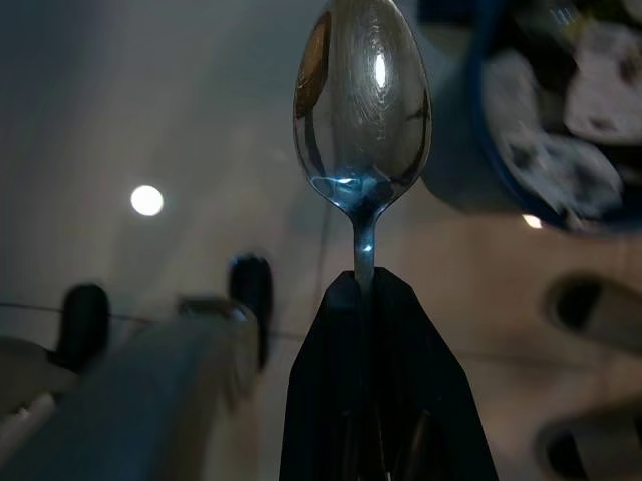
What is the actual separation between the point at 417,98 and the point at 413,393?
8.3 centimetres

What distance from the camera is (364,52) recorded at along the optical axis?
113 millimetres

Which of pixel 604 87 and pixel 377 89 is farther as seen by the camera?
pixel 604 87

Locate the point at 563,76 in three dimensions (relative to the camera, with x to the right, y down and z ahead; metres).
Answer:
(0.240, -0.161, 0.409)

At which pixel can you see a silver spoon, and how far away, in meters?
(363,105), 0.115 meters

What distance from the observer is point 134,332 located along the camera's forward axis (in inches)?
25.38

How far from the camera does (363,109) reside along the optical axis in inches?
4.53

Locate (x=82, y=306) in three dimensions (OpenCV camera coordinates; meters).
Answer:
(-0.367, 0.106, 0.619)

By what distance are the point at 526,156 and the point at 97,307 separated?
623 millimetres

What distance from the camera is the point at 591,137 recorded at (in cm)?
43.1

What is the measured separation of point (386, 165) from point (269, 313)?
560mm

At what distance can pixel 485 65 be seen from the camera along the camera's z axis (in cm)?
40.0

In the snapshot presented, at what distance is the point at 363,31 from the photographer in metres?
0.11

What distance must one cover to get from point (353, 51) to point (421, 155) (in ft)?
0.12

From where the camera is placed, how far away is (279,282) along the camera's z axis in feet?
2.16

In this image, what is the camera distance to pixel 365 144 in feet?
0.38

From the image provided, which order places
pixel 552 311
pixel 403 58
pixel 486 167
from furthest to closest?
pixel 552 311
pixel 486 167
pixel 403 58

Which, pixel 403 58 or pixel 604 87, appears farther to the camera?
pixel 604 87
